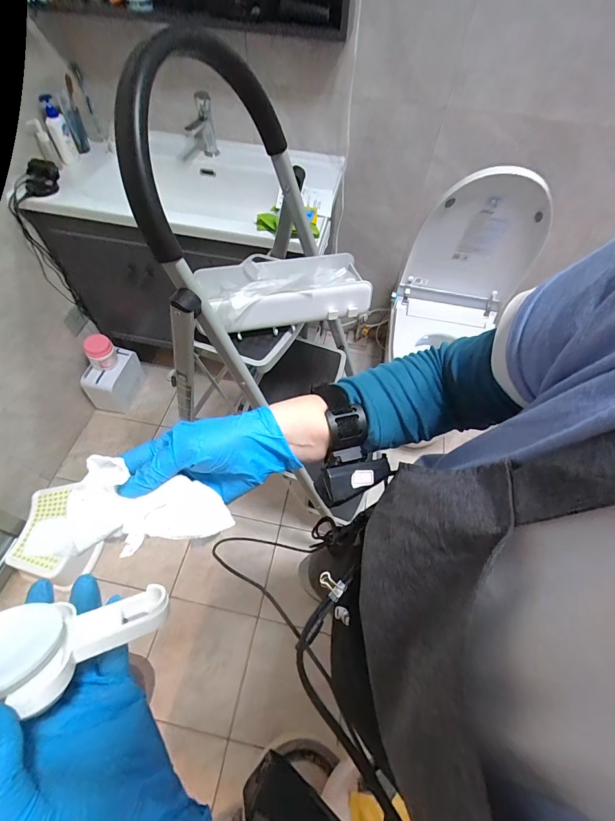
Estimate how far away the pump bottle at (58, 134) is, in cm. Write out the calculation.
Edge pixels: (42, 94), (71, 164)
Real size ≈ 20.1 cm
Size in pixels = √((71 − 42)² + (164 − 94)²) = 76 px
Focal length ≈ 360 px
Depth = focal length × real size / size in pixels = 360 × 20.1 / 76 = 95.2 cm
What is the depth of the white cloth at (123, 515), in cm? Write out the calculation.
Edge pixels: (34, 527), (234, 523)
Real size ≈ 14.9 cm
Size in pixels = √((234 − 34)² + (527 − 523)²) = 200 px
Depth = focal length × real size / size in pixels = 360 × 14.9 / 200 = 26.8 cm
